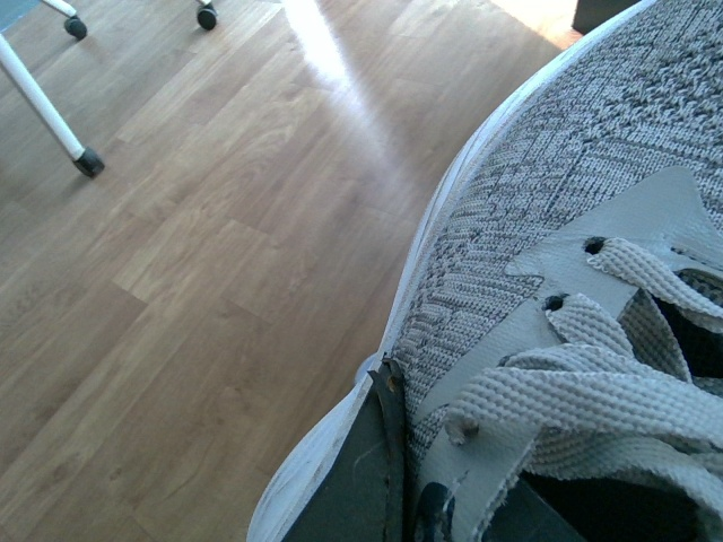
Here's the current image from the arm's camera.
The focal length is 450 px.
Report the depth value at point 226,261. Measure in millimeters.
Close to 748 mm.
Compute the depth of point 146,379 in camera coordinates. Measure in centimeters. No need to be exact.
Roughly 67 cm from the viewpoint.
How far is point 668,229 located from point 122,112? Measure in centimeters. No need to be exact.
Around 120 cm, point to point.
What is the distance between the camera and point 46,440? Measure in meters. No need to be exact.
0.65 m from the camera.
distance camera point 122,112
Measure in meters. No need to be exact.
The camera is 1.04 m from point 122,112.
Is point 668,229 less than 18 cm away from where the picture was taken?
Yes
